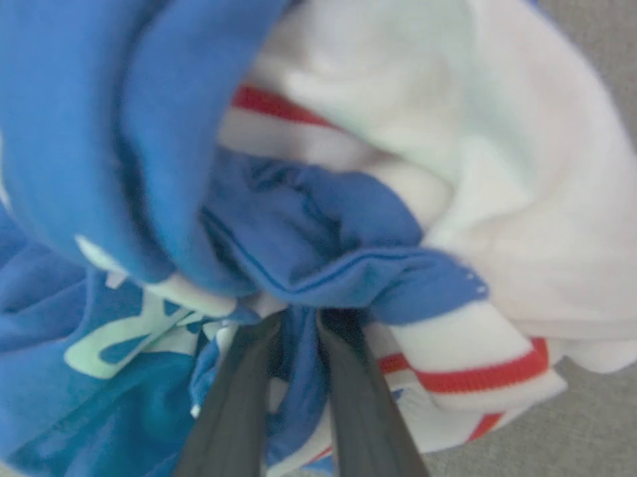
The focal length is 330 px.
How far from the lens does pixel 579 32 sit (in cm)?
13.5

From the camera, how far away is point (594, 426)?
0.393 feet

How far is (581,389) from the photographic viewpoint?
12.1 cm

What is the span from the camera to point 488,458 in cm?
12.0

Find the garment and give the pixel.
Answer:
[353,218]

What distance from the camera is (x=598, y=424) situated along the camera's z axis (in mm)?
120

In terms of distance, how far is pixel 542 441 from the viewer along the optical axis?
4.72 inches
